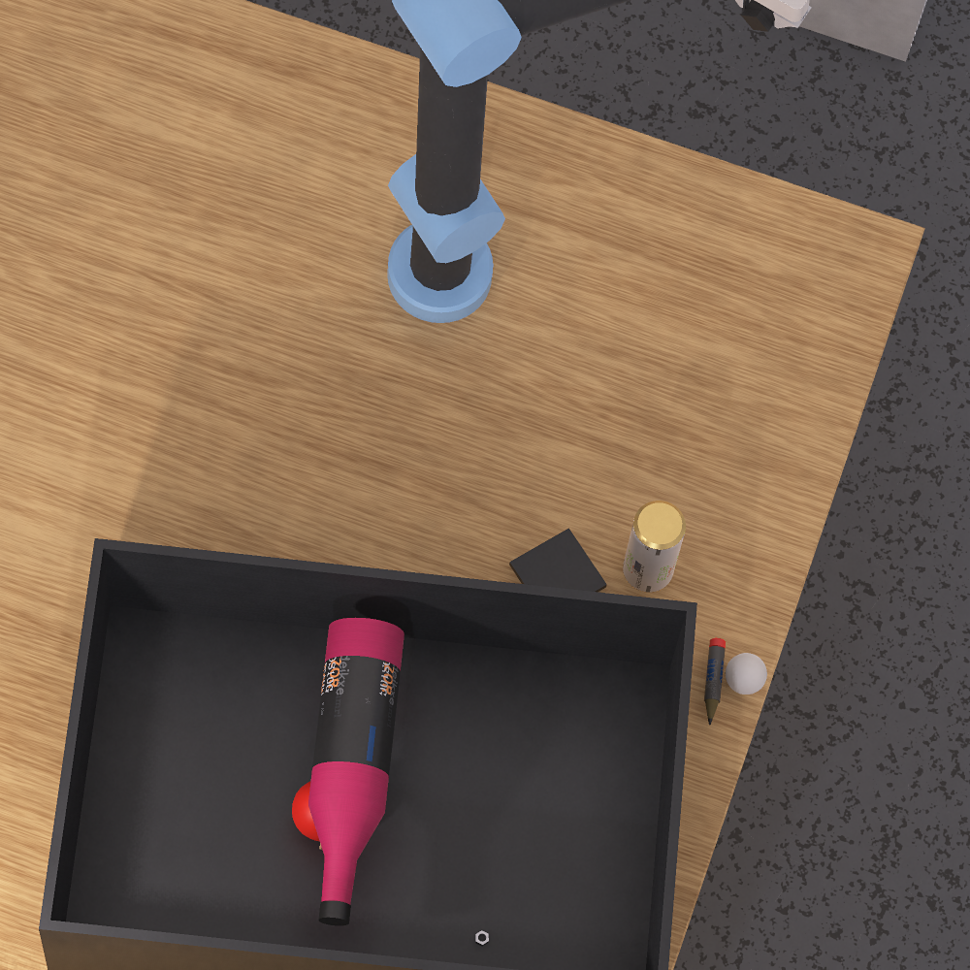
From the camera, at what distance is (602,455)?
3992mm

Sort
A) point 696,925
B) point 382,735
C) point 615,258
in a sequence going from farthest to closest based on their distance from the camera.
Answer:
1. point 696,925
2. point 615,258
3. point 382,735

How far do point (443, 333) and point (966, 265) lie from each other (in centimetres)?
103.9

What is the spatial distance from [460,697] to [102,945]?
478 mm

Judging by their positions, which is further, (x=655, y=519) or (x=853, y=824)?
(x=853, y=824)

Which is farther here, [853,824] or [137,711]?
[853,824]

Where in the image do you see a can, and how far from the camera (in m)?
[654, 546], 3.815 m

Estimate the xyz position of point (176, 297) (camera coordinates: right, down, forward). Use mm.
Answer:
(-329, -200, 4034)

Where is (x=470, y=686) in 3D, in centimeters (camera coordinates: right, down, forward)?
(-1.4, 20.6, 388.6)

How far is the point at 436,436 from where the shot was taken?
3.990m

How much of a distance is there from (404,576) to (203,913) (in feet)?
1.293

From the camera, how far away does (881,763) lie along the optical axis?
180.20 inches

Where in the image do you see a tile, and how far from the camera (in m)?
[559,565], 3.934 m

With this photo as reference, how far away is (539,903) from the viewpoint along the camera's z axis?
380.5cm

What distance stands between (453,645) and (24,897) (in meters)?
0.507

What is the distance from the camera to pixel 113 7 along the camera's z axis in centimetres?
415.9

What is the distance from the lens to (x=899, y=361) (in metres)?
4.776

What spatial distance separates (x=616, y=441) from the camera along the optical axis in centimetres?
399.8

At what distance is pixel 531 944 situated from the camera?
3.789 meters
